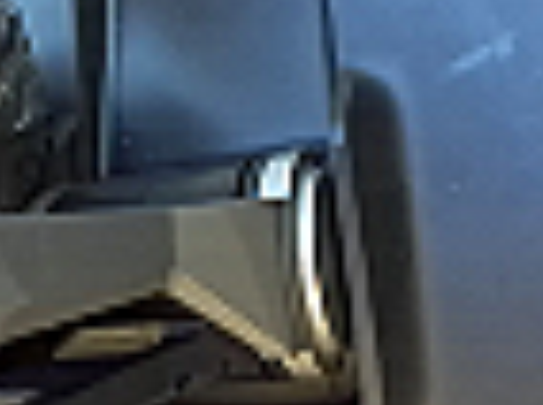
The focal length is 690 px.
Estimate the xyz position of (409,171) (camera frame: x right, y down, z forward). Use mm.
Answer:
(79, -18, 396)

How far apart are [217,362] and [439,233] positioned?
0.16 metres

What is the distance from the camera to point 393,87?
40.5cm

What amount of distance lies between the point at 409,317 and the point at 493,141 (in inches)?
4.29

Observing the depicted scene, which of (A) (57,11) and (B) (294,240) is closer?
(B) (294,240)

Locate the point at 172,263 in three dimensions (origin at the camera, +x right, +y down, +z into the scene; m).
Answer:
(-0.037, 0.023, 0.261)

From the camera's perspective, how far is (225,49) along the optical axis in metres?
0.50

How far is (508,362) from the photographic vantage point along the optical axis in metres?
0.37

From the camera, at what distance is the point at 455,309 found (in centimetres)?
38.3

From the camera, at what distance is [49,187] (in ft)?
1.30

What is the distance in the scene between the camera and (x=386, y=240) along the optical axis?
394 mm

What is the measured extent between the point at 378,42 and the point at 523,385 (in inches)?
8.25

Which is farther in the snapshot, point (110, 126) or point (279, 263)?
point (110, 126)

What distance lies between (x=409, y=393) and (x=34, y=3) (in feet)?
1.28

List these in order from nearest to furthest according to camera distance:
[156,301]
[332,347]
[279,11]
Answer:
[156,301] < [332,347] < [279,11]

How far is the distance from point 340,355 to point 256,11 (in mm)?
254

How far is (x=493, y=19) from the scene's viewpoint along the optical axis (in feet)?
1.29

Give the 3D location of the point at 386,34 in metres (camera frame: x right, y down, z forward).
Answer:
(0.069, -0.101, 0.411)

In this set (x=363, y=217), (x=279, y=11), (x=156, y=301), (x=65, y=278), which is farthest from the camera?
(x=279, y=11)

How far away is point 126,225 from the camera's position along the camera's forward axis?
235 millimetres

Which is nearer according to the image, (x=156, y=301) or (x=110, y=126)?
(x=156, y=301)

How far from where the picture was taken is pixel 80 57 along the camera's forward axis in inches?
20.31
